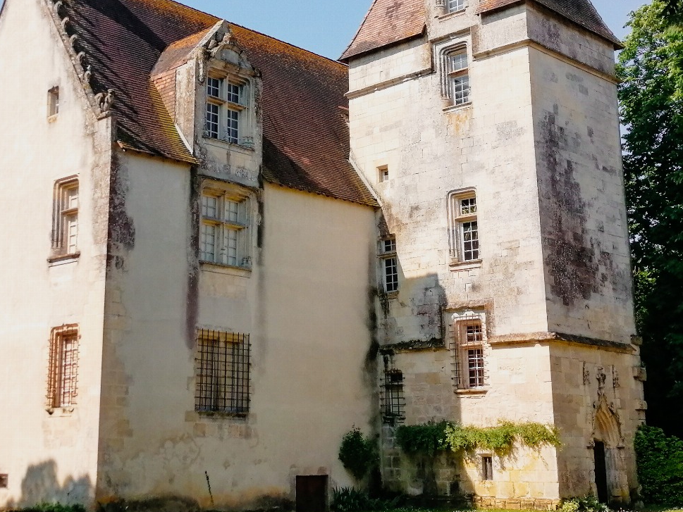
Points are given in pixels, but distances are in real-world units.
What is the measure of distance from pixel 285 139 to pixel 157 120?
4499 millimetres

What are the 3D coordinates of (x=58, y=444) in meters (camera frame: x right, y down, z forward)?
(-5.68, 3.77, 21.35)

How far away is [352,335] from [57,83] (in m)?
9.43

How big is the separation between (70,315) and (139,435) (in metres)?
2.84

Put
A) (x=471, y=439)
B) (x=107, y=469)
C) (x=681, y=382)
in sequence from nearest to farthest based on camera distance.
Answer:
(x=107, y=469) → (x=471, y=439) → (x=681, y=382)

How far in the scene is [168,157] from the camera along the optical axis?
22.3 m

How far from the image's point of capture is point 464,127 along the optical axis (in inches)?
1050

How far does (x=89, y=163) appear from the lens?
21887 millimetres

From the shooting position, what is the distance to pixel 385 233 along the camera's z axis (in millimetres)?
27717

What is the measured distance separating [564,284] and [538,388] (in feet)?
8.54

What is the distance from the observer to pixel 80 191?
22.0m

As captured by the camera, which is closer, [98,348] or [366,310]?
[98,348]

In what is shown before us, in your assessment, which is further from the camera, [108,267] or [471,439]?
[471,439]

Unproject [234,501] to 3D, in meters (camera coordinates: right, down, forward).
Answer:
(-2.30, 5.18, 22.94)

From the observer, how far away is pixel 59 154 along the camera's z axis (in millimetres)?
22740

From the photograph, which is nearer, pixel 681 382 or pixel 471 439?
pixel 471 439

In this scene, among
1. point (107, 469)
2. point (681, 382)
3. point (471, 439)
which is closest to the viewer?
point (107, 469)

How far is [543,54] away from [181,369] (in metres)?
11.8

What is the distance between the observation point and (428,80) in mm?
27544

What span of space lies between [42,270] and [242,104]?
19.6 ft

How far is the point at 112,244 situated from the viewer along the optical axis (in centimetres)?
2106

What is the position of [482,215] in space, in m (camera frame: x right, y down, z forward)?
(3.38, -1.01, 25.97)

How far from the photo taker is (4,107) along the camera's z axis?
2458 centimetres
